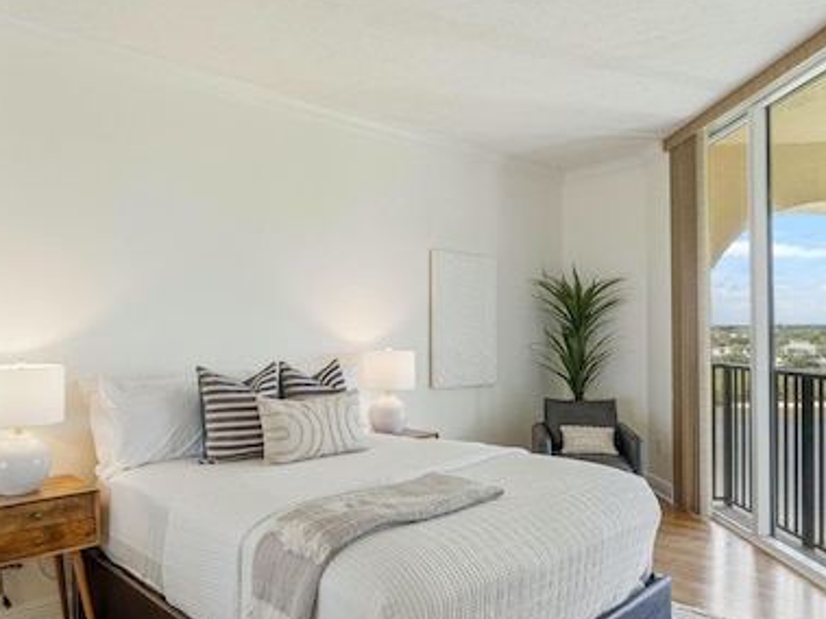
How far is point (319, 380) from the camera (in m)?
3.365
